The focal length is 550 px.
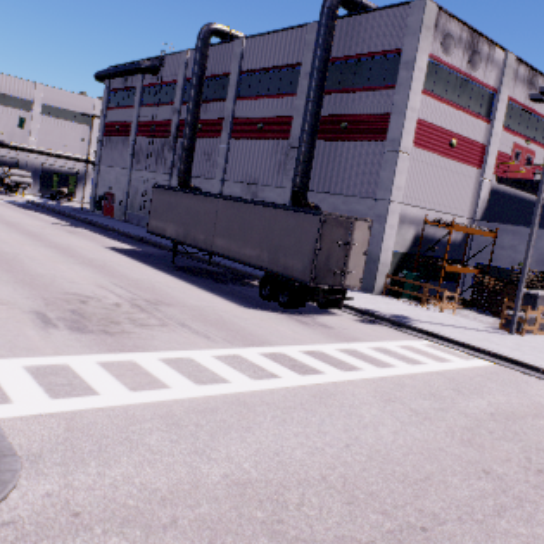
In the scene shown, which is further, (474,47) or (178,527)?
(474,47)

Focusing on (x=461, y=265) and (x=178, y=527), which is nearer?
(x=178, y=527)

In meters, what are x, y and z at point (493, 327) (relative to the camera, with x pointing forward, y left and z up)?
(23.62, -9.83, -2.41)

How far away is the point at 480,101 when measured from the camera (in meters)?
31.3

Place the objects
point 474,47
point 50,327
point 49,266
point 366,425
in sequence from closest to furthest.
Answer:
point 366,425
point 50,327
point 49,266
point 474,47

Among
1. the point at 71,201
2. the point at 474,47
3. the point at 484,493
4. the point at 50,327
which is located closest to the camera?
the point at 484,493

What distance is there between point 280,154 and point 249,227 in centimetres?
1268

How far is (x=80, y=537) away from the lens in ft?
20.0

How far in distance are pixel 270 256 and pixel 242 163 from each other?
17509 mm

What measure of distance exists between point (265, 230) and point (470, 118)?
15700 millimetres

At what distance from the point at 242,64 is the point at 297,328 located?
26.9m

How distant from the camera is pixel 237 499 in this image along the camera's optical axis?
7228 millimetres

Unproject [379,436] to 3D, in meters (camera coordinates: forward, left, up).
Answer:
(10.04, -2.01, -3.01)

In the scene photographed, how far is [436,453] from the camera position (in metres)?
9.60

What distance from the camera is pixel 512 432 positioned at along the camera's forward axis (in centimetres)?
1122

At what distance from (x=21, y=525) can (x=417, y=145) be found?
2637cm

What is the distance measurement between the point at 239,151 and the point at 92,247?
12954 millimetres

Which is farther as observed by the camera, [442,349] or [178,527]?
[442,349]

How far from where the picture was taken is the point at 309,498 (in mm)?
7504

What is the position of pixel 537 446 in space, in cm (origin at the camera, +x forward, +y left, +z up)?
(1063, -536, -348)

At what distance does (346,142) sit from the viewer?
30.8 meters

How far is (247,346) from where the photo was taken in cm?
1513

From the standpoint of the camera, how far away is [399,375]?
14409 mm
